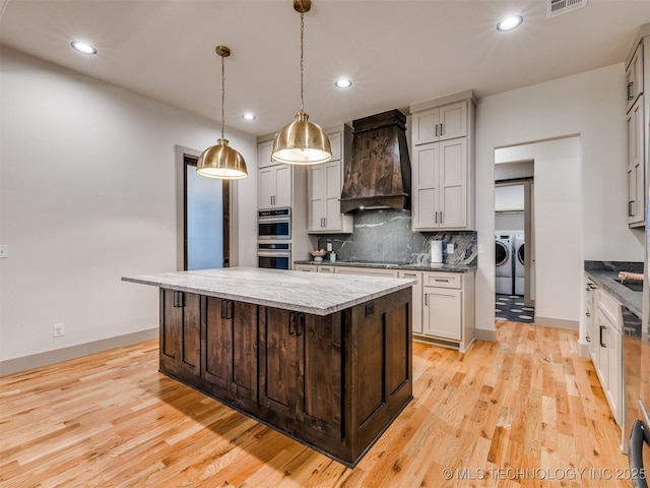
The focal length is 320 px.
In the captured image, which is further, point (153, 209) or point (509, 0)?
point (153, 209)

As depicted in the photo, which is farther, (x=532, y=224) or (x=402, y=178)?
(x=532, y=224)

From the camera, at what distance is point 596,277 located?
2635mm

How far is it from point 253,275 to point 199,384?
0.97 m

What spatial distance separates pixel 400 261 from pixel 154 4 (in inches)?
147

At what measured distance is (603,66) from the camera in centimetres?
313

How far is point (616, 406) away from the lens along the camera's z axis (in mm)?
1973

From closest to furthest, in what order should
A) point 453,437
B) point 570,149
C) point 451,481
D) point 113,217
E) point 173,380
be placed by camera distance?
point 451,481 < point 453,437 < point 173,380 < point 113,217 < point 570,149

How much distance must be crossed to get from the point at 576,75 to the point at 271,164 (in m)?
3.91

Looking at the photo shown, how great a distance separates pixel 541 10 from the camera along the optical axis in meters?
2.36

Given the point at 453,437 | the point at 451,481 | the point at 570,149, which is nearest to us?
the point at 451,481

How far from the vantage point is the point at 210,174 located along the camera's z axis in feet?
9.57

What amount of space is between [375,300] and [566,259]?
3882 mm

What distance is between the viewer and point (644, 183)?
2.49 metres

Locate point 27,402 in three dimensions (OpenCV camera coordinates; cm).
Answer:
(-224, 119, 239)

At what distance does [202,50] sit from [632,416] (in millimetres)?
3773

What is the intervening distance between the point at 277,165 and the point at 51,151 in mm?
2731

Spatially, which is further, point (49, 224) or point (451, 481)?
point (49, 224)

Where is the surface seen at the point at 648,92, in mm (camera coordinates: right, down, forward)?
(2466, -1157, 2422)

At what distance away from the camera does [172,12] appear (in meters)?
2.42

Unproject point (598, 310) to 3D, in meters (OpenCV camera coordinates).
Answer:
(2.13, 0.52, 2.47)

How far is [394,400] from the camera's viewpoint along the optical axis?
7.08 ft

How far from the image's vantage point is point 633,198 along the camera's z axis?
2795 mm
